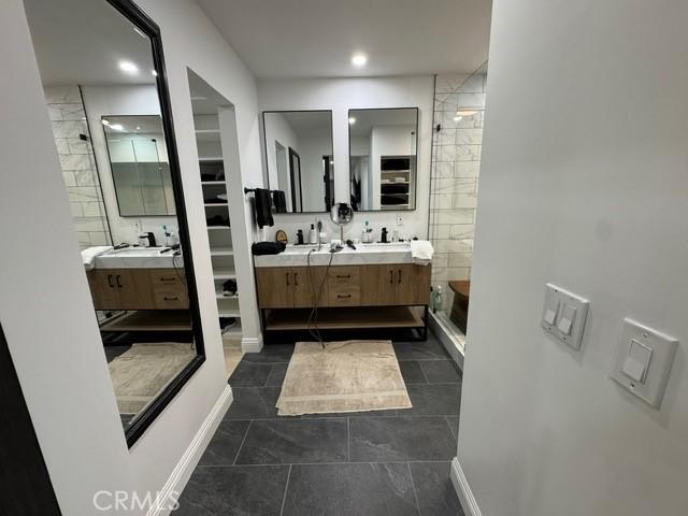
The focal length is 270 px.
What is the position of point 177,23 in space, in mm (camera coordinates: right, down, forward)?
(-848, -1199, 1394)

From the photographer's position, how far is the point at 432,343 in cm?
268

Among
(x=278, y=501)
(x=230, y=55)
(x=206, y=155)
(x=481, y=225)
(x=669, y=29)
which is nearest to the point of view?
(x=669, y=29)

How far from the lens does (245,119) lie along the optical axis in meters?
2.36

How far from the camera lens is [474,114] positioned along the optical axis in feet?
8.24

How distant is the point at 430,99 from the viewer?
272cm

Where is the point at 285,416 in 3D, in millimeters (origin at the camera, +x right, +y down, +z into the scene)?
(-390, 1056, 1818)

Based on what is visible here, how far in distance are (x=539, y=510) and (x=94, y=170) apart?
1849 mm

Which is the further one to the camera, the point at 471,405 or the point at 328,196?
the point at 328,196

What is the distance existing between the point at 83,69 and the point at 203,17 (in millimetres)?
996

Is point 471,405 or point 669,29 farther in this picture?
point 471,405

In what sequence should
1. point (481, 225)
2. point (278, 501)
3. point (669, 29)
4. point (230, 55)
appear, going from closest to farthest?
point (669, 29) → point (481, 225) → point (278, 501) → point (230, 55)

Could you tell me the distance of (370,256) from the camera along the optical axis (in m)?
2.49

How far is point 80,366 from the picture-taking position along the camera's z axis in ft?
2.44

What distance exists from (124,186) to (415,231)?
2.53 metres

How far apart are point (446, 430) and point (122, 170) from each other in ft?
7.32

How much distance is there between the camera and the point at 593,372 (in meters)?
0.58

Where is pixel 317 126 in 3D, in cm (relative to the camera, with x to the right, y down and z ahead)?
(-27, -134, 277)

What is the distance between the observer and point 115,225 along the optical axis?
1.15 metres

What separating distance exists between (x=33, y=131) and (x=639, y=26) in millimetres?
1251

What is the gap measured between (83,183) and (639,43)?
1.54 metres

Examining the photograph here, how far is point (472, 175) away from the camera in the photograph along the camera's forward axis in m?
2.61

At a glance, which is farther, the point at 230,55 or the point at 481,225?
the point at 230,55
